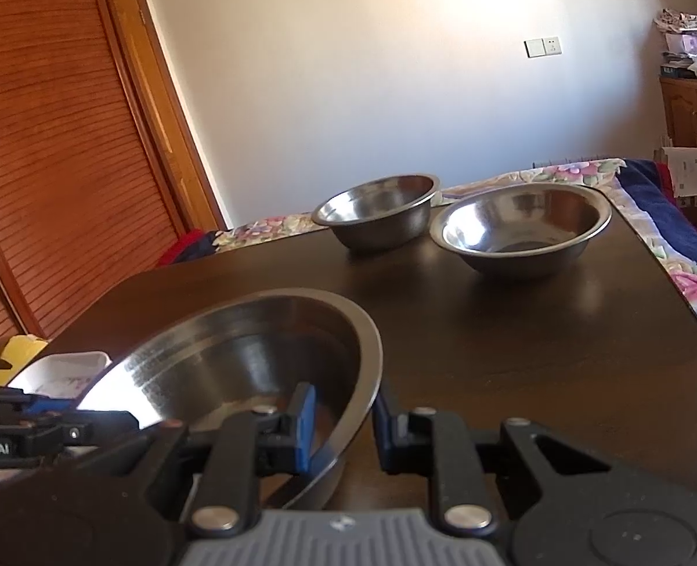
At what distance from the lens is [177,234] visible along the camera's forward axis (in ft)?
4.757

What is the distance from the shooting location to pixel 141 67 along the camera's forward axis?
196.5 cm

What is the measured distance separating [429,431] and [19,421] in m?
0.164

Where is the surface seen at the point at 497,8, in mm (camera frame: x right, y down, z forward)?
(696, -1284, 1630)

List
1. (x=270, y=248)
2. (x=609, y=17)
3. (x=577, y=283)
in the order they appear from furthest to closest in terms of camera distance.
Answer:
(x=609, y=17)
(x=270, y=248)
(x=577, y=283)

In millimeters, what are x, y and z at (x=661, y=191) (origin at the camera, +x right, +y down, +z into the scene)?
(908, -271, 988)

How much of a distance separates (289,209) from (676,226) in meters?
1.994

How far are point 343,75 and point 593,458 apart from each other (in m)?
2.201

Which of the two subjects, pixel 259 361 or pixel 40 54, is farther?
pixel 40 54

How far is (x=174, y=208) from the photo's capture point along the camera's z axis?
1.426 meters

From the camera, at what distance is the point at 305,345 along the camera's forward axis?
0.661 feet

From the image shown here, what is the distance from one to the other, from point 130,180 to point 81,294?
1.411ft

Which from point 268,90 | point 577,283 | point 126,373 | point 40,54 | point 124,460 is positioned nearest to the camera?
point 124,460

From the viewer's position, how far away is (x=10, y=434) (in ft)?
0.404

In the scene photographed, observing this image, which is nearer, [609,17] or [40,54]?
[40,54]

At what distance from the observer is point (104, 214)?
114.3cm

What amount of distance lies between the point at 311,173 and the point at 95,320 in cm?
190.1

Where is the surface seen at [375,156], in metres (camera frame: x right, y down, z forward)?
(0.138, -0.649, 2.147)

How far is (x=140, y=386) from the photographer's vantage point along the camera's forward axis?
8.14 inches

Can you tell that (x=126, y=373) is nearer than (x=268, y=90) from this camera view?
Yes

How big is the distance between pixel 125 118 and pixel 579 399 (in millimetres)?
1495

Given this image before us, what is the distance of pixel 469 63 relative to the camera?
5.905ft

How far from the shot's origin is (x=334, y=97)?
2055mm
